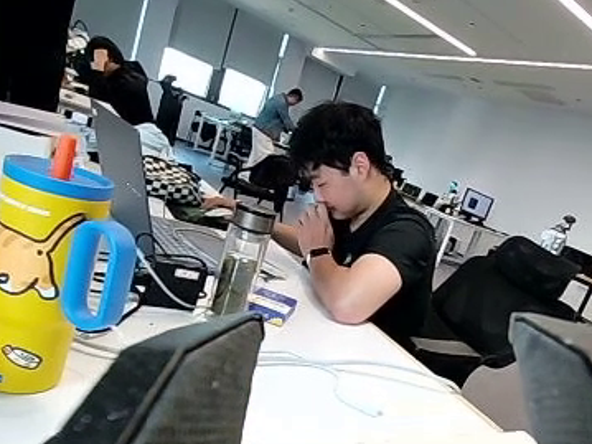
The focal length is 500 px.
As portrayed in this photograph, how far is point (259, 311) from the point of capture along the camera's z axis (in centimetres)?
84.2

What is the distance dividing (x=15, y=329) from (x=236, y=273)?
0.352 metres

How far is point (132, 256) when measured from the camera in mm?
460

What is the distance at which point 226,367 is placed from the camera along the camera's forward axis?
0.084m

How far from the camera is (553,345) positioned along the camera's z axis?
0.072 m

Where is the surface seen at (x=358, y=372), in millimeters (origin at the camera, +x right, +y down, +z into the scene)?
(94, 230, 741)

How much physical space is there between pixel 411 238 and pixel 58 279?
729 millimetres

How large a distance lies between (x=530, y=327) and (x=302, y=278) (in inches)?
43.18

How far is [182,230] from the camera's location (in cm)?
117.9

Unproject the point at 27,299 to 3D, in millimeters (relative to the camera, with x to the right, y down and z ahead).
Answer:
(-228, 70, 472)

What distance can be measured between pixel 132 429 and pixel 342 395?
2.074ft

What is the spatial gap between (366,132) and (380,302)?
371 millimetres

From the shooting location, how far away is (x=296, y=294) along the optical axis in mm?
1029

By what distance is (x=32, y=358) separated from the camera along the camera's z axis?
486 mm

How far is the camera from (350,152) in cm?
108.6

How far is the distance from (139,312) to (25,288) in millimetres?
277

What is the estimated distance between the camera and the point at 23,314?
47.4 cm

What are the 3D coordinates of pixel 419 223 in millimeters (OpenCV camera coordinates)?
(277, 2, 1102)
